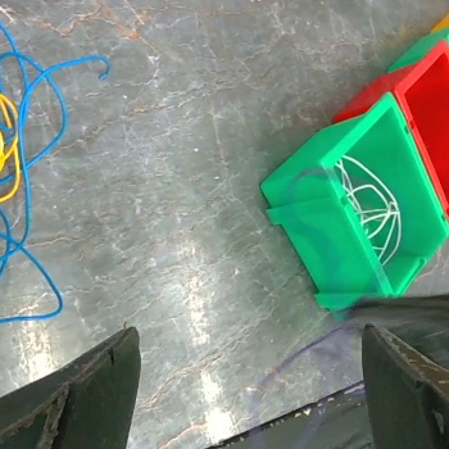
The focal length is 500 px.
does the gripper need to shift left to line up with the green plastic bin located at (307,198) Nope
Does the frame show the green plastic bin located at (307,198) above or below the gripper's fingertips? Above
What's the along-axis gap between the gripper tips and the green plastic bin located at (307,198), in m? About 0.205 metres
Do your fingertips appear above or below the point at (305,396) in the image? Above
